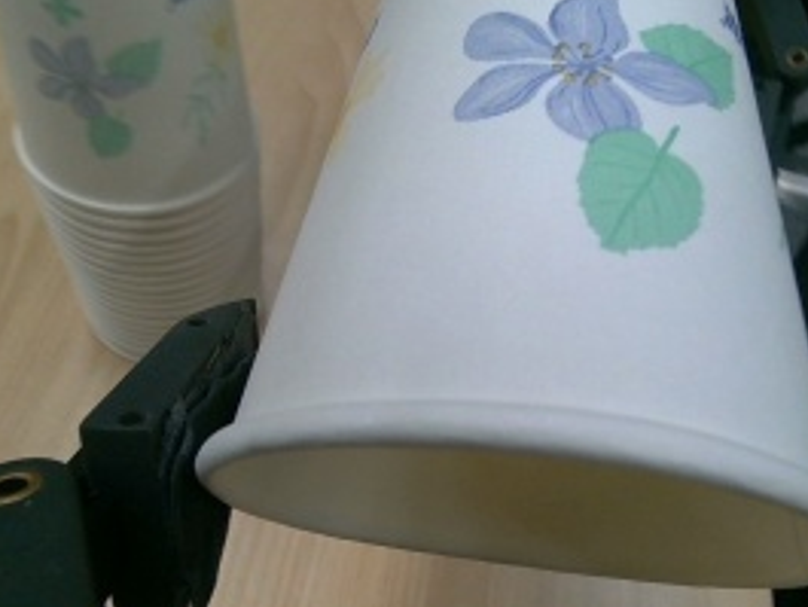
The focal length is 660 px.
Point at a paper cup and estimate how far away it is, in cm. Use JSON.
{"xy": [120, 38], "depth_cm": 15.3}
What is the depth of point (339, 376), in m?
0.062
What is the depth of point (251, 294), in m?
0.269
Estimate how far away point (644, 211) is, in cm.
6.4
